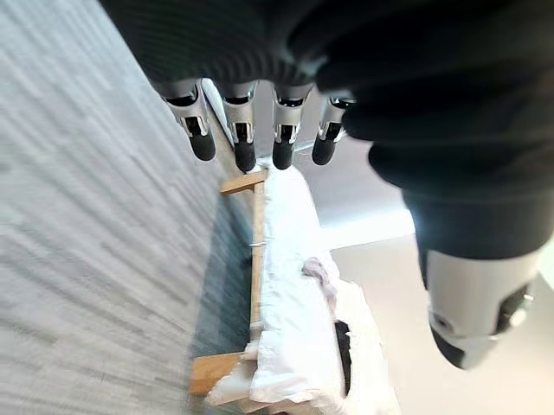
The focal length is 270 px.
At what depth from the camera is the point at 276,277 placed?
1136 millimetres

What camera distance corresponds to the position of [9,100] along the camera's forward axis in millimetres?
642

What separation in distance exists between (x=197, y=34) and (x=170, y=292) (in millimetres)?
1066

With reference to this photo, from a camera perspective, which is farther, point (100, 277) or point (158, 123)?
point (158, 123)

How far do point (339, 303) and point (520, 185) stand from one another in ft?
3.690

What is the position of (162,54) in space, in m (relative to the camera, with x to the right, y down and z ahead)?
(-0.037, -0.051, 0.083)

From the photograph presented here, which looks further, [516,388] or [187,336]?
[516,388]

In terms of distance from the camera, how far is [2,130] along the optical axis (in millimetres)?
614

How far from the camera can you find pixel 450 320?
126 millimetres

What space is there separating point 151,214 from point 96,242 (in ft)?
0.827

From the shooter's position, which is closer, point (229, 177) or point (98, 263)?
point (98, 263)

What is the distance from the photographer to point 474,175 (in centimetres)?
7.3

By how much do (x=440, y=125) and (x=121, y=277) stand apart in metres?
0.949

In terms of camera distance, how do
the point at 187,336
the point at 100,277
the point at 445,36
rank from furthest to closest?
the point at 187,336 → the point at 100,277 → the point at 445,36

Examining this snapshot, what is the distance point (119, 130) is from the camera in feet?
3.165

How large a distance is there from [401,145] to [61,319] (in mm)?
839

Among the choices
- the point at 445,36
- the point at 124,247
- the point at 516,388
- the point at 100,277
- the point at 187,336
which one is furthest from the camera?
the point at 516,388

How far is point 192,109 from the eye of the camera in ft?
0.415

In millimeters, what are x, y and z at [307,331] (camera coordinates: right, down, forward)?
(88, 390, 973)

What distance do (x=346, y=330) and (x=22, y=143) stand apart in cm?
116.1

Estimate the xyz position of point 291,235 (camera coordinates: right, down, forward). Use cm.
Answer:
(3.8, 5.8, 125.6)

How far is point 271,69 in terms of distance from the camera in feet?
0.271

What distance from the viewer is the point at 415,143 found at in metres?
0.072
